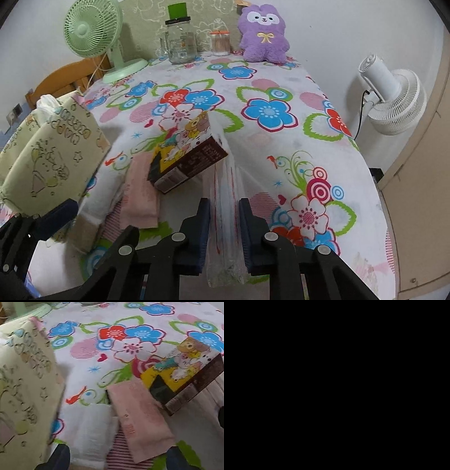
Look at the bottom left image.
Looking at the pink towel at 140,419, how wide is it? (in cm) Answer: 4.2
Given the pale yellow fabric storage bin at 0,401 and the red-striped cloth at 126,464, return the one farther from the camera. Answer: red-striped cloth
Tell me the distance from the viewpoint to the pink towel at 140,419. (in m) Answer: 0.158
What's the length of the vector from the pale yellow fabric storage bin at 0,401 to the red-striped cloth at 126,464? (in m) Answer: 0.106
